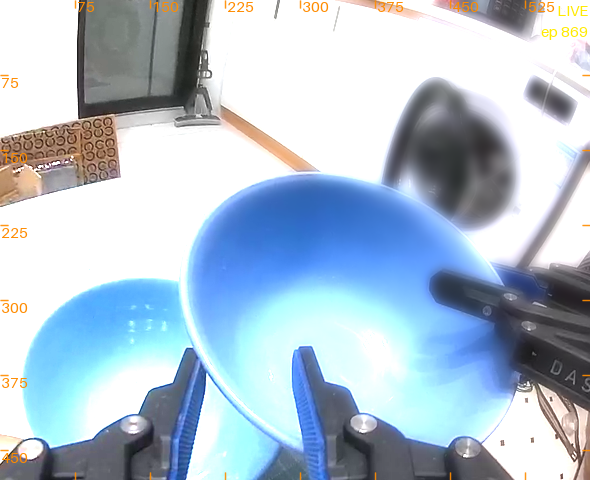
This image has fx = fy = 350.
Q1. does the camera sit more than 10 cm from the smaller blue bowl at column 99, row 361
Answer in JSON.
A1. {"answer": true}

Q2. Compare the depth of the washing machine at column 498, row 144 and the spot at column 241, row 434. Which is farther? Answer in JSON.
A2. {"answer": "washing machine at column 498, row 144"}

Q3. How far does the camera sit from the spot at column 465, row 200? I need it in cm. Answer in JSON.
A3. {"answer_cm": 81.1}

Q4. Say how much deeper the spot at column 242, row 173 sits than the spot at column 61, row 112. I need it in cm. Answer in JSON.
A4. {"answer_cm": 64.6}

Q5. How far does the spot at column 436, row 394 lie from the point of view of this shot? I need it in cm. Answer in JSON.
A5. {"answer_cm": 16.2}

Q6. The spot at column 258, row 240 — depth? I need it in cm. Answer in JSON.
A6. {"answer_cm": 18.9}

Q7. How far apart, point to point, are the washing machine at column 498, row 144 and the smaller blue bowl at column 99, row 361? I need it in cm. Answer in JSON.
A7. {"answer_cm": 108.4}

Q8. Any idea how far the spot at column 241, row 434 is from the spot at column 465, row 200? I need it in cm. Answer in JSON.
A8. {"answer_cm": 80.4}

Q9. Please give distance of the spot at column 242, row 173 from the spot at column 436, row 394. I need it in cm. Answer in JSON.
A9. {"answer_cm": 148.1}

